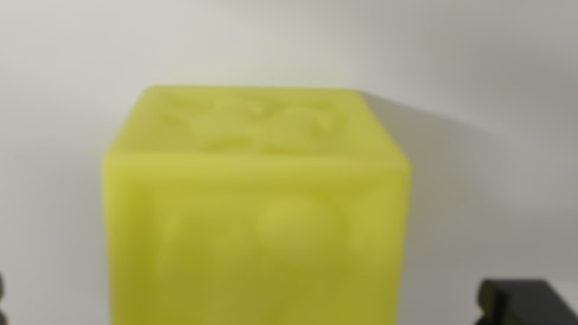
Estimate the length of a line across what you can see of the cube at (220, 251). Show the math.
Actual size ≈ 5.6 cm
Edge pixels: (108, 251), (401, 251)
Size in pixels = 401 - 108 = 293 px
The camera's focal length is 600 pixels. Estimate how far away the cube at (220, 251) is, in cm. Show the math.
Depth = focal length · actual size / size in pixels = 600 · 5.6 / 293 = 11.5 cm
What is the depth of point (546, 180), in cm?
15.7
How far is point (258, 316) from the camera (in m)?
0.118
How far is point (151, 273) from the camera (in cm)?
11.5
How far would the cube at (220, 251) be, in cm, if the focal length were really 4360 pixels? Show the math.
Depth = focal length · actual size / size in pixels = 4360 · 5.6 / 293 = 83.3 cm
